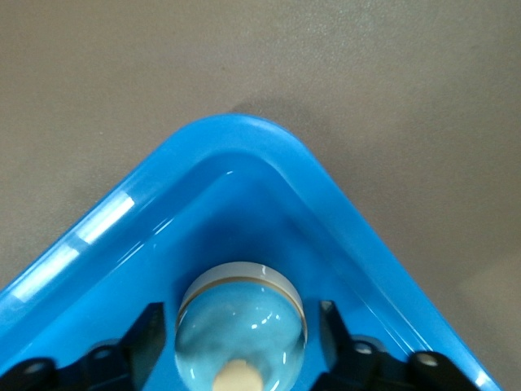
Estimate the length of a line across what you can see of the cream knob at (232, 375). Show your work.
Actual size ≈ 1.6 cm
Edge pixels: (216, 375), (260, 375)
Apparent size = 260 - 216 = 44 px
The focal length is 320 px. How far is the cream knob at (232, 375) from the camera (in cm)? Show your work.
Distance = focal length * actual size / apparent size = 320 * 1.6 / 44 = 11.6 cm
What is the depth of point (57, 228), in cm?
15.4
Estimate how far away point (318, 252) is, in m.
0.146
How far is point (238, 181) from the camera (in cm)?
14.4
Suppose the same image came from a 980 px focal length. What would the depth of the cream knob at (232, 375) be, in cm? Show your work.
Distance = focal length * actual size / apparent size = 980 * 1.6 / 44 = 35.6 cm
